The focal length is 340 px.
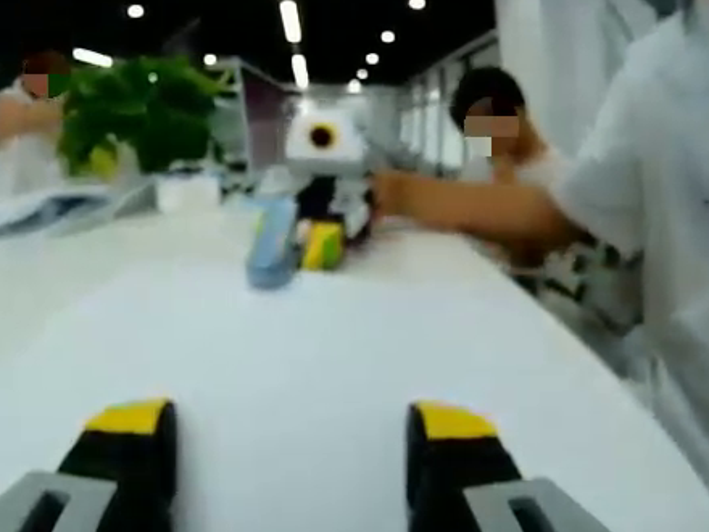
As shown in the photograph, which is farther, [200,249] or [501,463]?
[200,249]

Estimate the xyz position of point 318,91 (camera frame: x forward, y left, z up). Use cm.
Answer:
(616.7, 63.1, 344.0)

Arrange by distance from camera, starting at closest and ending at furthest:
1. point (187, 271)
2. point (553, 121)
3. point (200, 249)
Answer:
point (187, 271) → point (200, 249) → point (553, 121)

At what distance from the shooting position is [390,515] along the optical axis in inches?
3.34

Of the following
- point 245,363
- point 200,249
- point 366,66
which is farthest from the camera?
point 366,66

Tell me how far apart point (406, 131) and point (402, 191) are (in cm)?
628.0

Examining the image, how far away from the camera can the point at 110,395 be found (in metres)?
0.11

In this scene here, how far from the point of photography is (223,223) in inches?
15.93

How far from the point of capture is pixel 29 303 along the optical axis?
16.1 centimetres

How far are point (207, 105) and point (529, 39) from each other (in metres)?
2.62

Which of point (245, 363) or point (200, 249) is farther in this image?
point (200, 249)

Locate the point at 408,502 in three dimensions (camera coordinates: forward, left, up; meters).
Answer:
(0.088, -0.019, -0.072)

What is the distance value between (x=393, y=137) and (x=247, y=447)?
22.203 ft

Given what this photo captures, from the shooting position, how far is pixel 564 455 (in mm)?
102

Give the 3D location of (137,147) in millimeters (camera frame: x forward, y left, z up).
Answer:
(412, 314, 174)

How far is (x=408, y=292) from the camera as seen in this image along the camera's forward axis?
246 mm

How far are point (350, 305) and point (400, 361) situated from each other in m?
0.07

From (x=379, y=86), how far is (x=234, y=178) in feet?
20.85

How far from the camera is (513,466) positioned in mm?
74

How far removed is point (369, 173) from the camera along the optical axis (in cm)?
34.0

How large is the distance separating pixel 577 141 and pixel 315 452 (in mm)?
2553

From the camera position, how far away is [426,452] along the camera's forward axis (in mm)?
85

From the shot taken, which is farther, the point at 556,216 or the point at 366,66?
the point at 366,66
